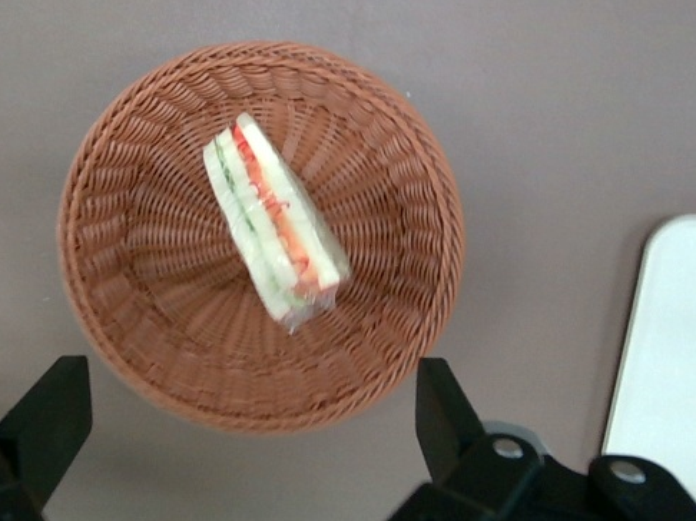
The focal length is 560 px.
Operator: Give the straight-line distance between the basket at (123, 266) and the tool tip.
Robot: I'd put it at 307 millimeters.
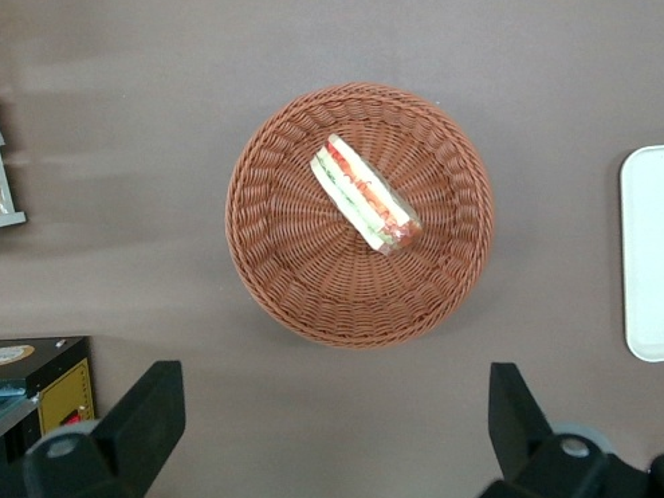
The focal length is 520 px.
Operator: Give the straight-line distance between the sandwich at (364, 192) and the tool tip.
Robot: I'd put it at 362 millimeters.
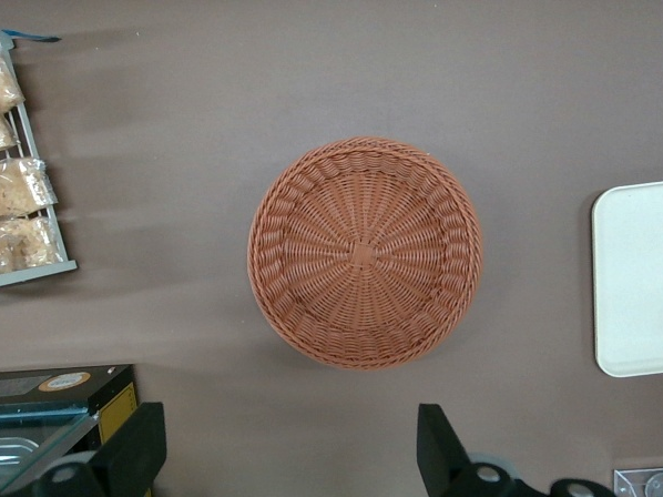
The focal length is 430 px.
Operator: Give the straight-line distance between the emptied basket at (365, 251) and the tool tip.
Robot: I'd put it at 429 millimeters.
